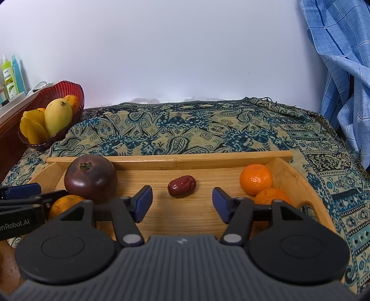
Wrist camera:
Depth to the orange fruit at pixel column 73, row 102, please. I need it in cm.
I'd say 35.1cm.
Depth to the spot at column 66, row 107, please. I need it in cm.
I'd say 31.0cm.
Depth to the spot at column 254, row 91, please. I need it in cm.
I'd say 50.2cm.
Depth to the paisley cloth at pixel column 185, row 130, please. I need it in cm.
I'd say 31.9cm.
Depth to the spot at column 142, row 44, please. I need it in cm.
I'd say 43.6cm.
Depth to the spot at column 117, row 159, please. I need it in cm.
I'd say 22.0cm.
